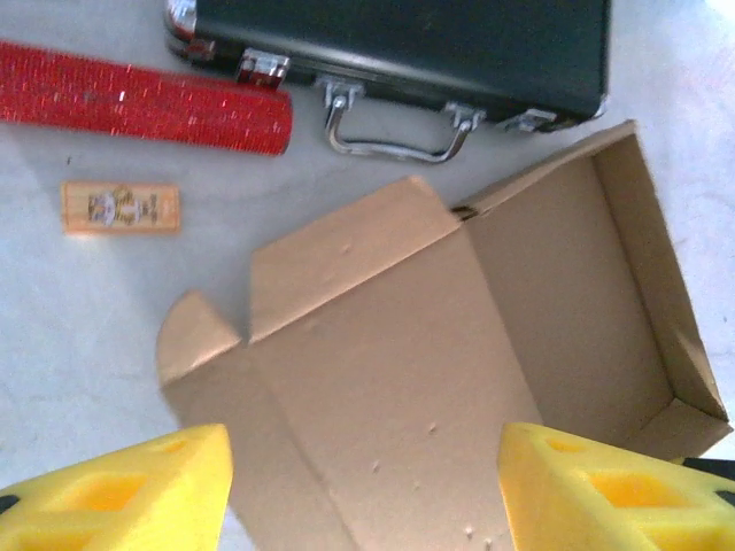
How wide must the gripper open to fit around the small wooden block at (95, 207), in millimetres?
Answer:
28 millimetres.
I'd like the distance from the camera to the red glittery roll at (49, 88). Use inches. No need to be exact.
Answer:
8 inches.
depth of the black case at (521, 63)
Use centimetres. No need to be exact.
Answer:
29 centimetres.
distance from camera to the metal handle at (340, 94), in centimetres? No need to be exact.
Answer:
28 centimetres.
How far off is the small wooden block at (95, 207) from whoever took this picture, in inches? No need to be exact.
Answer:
10 inches.
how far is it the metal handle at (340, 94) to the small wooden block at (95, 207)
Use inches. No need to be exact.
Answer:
6 inches.
